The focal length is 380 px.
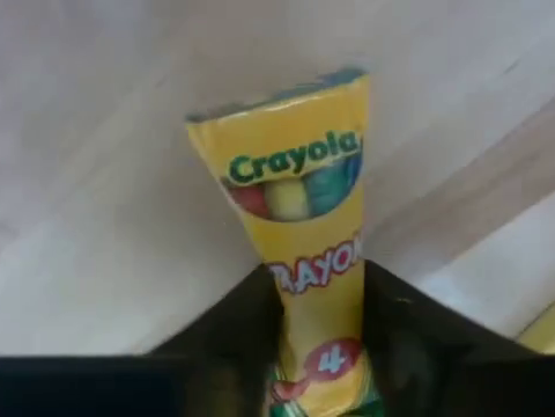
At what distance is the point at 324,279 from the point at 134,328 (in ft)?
0.19

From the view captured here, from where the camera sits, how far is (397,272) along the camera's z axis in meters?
0.11

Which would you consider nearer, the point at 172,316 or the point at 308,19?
the point at 308,19

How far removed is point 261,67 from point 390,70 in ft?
0.10

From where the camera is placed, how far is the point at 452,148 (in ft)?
0.31

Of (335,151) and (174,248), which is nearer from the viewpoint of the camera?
(335,151)

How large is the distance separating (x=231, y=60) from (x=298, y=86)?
0.050ft

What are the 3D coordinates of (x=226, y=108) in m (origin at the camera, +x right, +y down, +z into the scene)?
(-0.011, -0.022, 0.083)

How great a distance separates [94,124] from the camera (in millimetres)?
80

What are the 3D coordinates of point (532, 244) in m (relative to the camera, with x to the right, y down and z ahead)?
(0.079, 0.011, 0.114)

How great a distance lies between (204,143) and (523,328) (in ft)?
0.42

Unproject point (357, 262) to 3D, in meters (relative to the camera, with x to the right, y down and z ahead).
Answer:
(0.019, 0.013, 0.087)

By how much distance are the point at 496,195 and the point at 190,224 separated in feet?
0.28

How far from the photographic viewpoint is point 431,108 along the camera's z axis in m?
0.09

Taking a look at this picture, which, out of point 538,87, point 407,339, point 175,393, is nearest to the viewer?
point 175,393

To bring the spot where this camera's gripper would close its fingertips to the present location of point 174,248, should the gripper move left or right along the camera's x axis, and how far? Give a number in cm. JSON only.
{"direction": "left", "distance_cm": 3.8}

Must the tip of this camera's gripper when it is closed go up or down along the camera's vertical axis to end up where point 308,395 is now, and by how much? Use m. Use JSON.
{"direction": "down", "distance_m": 0.029}

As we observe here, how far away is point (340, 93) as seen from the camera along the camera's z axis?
0.238 ft

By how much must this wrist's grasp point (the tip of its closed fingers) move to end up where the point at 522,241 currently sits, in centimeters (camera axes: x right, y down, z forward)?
(6.3, -1.0, 0.4)

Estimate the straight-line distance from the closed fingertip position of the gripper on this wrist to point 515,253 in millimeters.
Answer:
63

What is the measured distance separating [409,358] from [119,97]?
0.256ft

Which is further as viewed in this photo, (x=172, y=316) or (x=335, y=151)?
(x=172, y=316)

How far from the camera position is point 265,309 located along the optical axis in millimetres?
81

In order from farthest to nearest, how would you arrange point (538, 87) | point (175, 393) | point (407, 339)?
point (538, 87) > point (407, 339) > point (175, 393)

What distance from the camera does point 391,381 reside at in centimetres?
7.9

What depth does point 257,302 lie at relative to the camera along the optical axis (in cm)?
7.7

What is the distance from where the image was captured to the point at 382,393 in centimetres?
8.4
